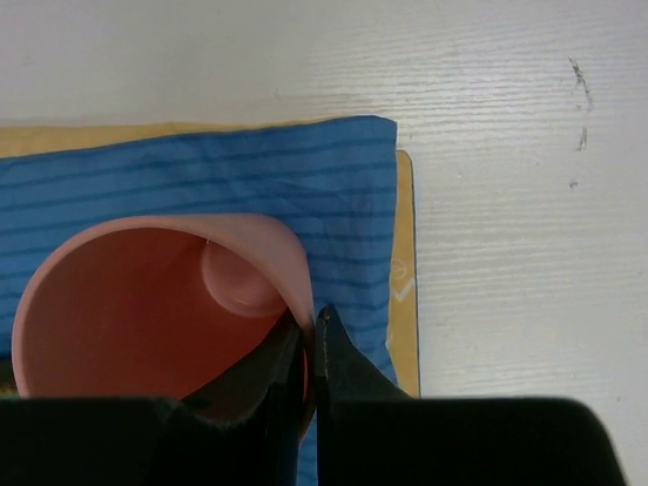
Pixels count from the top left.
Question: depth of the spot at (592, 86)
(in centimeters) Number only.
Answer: 23.2

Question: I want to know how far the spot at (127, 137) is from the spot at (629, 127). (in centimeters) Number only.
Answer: 25.8

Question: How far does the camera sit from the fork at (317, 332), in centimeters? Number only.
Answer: not in this picture

